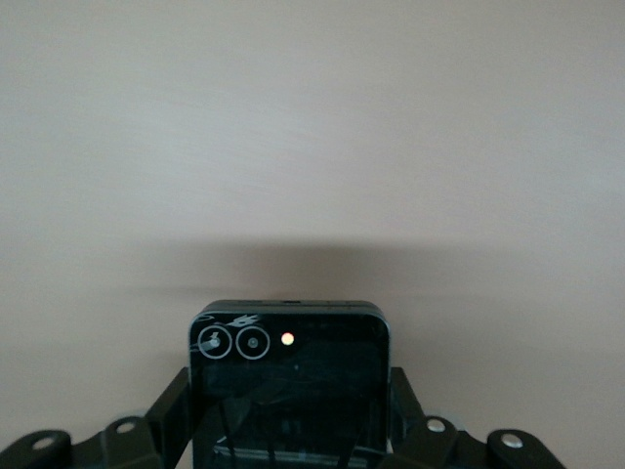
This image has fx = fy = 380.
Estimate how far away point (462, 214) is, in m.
0.21
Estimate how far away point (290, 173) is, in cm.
19.9
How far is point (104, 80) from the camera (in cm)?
18.7
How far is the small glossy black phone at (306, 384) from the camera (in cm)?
13.4
